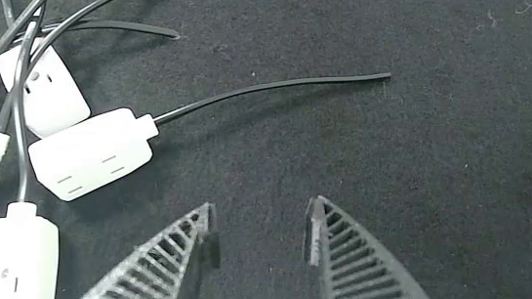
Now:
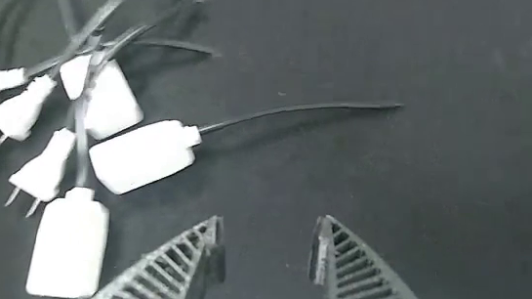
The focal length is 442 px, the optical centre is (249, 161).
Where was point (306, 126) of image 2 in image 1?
[282, 107]
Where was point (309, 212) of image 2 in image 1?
[293, 201]
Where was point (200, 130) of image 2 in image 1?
[157, 119]
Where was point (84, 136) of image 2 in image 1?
[22, 136]
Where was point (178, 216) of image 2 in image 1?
[137, 221]
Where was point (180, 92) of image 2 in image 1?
[134, 80]
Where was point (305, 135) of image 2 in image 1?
[281, 117]
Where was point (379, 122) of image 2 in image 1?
[365, 97]
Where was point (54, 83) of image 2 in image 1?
out of view
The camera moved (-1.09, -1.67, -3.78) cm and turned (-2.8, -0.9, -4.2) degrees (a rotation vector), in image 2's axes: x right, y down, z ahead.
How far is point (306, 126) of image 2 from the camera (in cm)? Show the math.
Match in image 1: (282, 107)
Lens distortion: small
With the camera's turn undone = (282, 107) rotated by (2.8, 0.9, 4.2) degrees = (294, 88)
Disparity in y = 88 - 126 = -38 px
Pixels from centre = 88 - 161 = -73 px
Depth = (focal length * move down - pixels from centre * move ahead) / disparity = (442 * (-1.67) - (-73) * (-3.78)) / (-38) = (-738.14 - 275.94) / (-38) = -1014.08 / (-38) = 26.7 cm
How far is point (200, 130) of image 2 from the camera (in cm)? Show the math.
Match in image 1: (157, 119)
Lens distortion: small
With the camera's turn undone = (157, 119) rotated by (2.8, 0.9, 4.2) degrees = (168, 91)
Disparity in y = 91 - 130 = -39 px
Pixels from centre = 91 - 161 = -70 px
Depth = (focal length * move down - pixels from centre * move ahead) / disparity = (442 * (-1.67) - (-70) * (-3.78)) / (-39) = (-738.14 - 264.6) / (-39) = -1002.74 / (-39) = 25.7 cm
